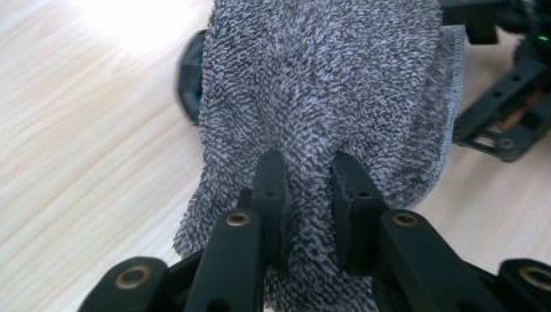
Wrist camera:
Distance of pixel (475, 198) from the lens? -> It's about 18.6 centimeters away.
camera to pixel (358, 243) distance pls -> 7.7 centimeters, roughly.
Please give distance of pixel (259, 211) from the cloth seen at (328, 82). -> approx 5.5 centimeters
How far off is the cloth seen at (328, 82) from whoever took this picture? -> Close to 10.4 centimeters.
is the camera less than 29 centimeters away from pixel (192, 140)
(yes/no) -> yes
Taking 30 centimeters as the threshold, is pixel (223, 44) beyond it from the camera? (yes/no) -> no
